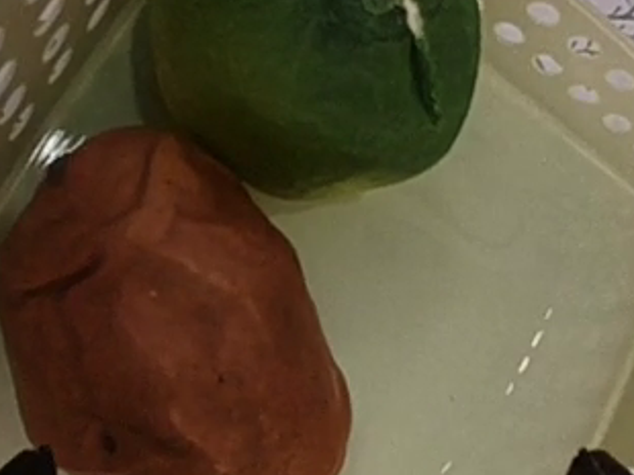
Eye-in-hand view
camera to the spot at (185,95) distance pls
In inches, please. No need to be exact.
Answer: The spot at (185,95) sits about 5in away.
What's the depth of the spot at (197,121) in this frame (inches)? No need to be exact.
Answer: Somewhere near 5in.
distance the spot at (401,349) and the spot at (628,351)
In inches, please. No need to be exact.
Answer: Best guess: 3in.
